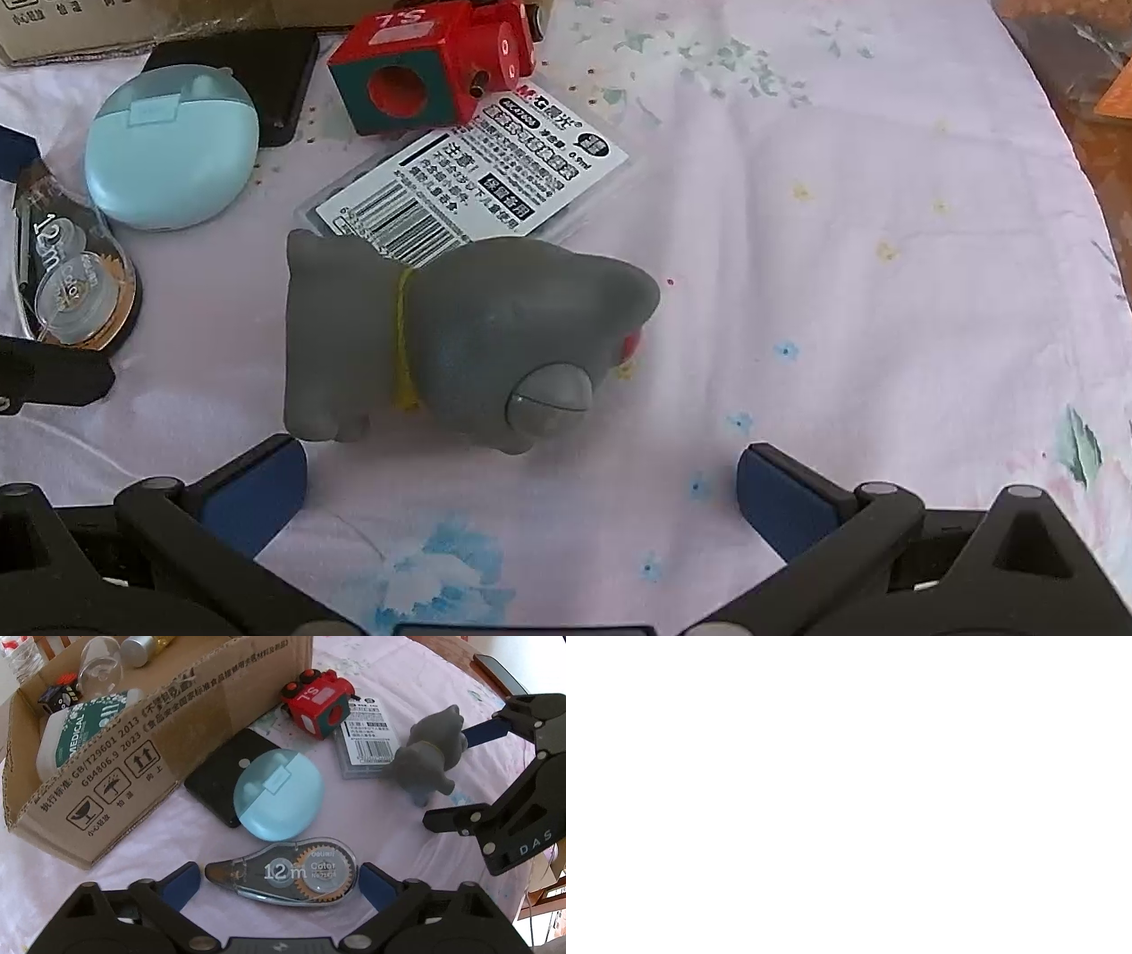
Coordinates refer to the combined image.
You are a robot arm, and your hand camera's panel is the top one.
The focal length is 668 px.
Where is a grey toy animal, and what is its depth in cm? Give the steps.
Position in the image: (457, 342)
Edges: (285, 338), (633, 348)
Apparent size = sqrt((633 - 285)**2 + (348 - 338)**2) = 348 px
Actual size ~ 6.7 cm
Distance = focal length * actual size / apparent size = 668 * 6.7 / 348 = 12.9 cm
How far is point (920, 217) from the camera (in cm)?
19.0
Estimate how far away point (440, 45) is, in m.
0.163
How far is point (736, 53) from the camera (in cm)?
22.2
